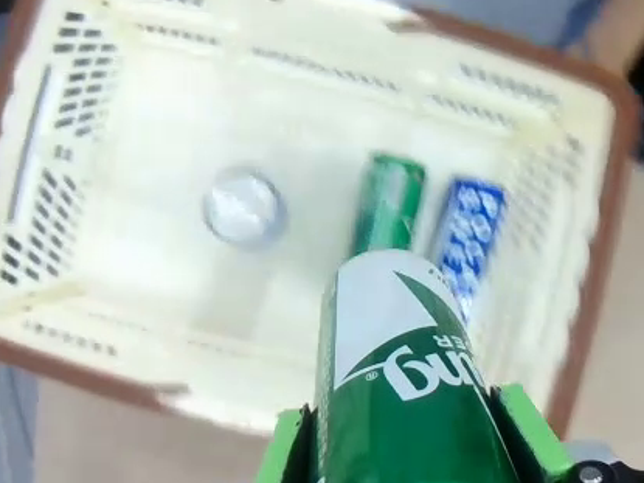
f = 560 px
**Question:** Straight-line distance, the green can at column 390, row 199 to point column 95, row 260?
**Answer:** The green can at column 390, row 199 and point column 95, row 260 are 10.7 inches apart.

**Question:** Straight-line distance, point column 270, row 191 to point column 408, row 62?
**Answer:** Point column 270, row 191 and point column 408, row 62 are 5.2 inches apart.

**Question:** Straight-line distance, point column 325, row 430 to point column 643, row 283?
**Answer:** Point column 325, row 430 and point column 643, row 283 are 20.1 inches apart.

